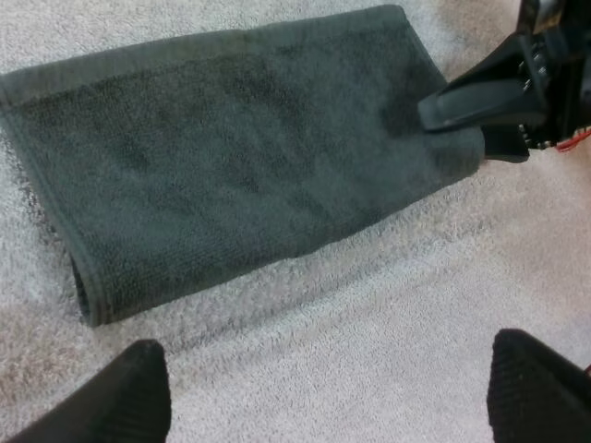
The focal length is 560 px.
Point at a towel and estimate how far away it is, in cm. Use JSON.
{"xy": [232, 157], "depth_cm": 31.4}
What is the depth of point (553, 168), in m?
0.49
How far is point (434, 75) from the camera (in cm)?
40.9
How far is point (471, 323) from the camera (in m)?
0.41
